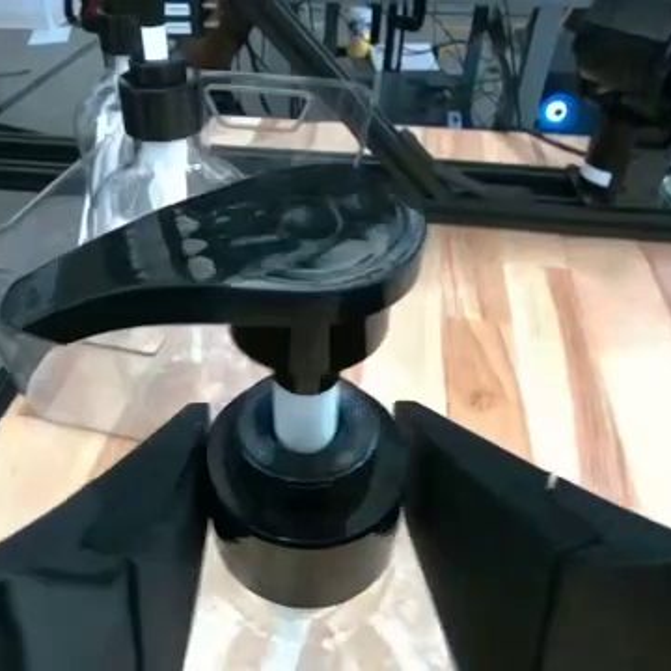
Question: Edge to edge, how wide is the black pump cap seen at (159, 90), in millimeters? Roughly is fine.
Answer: 28

